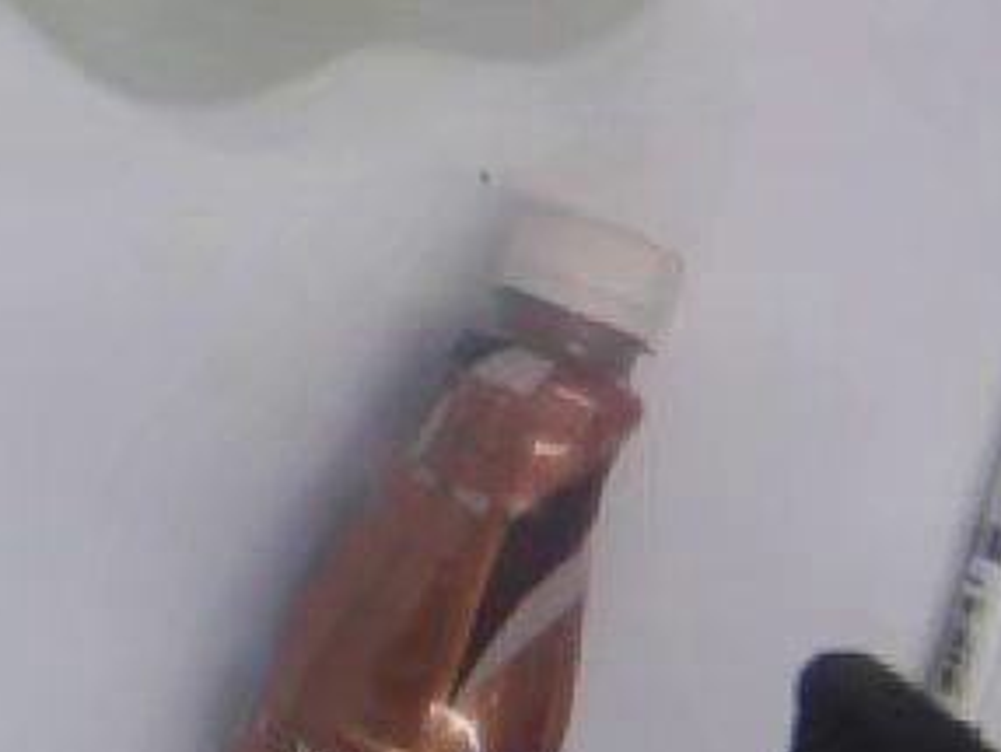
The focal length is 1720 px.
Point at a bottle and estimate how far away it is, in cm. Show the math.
Position in the image: (414, 680)
Edges: (296, 592), (572, 703)
Size in pixels = √((572 - 296)² + (703 - 592)²) = 297 px
True size ≈ 5.4 cm
Distance from the camera = focal length · true size / size in pixels = 1720 · 5.4 / 297 = 31.3 cm
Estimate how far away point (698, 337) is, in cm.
35.1
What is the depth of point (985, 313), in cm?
35.4
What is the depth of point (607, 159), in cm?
34.6
